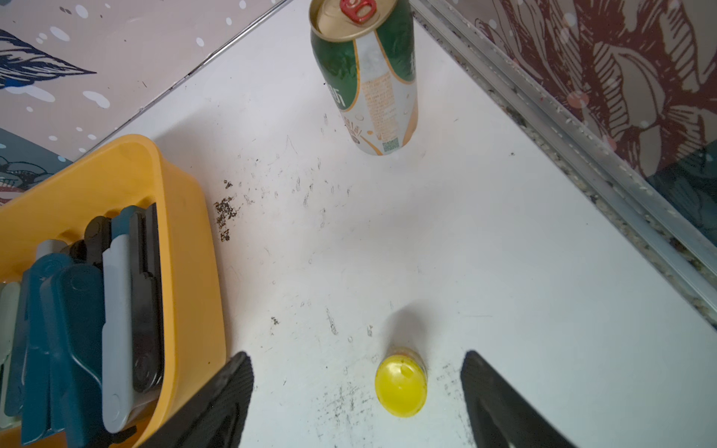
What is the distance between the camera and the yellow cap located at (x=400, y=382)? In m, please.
0.160 m
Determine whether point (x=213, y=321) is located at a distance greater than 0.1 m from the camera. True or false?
true
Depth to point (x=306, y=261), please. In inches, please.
9.2 in
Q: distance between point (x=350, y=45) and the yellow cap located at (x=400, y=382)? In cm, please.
19.0 cm
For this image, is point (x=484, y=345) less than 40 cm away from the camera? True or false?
true
